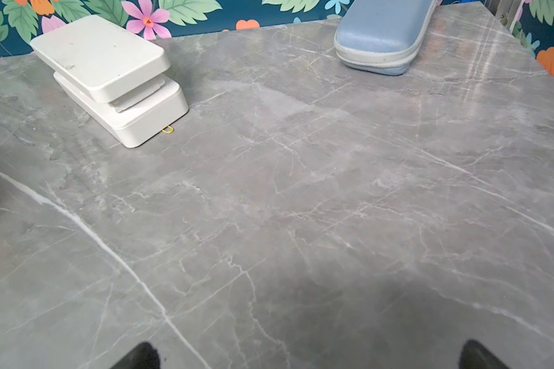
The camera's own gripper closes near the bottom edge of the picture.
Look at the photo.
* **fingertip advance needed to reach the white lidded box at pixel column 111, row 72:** 18 cm
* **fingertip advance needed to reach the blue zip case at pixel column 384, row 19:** 26 cm
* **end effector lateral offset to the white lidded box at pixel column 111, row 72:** left: 14 cm
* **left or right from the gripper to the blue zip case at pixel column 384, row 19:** right
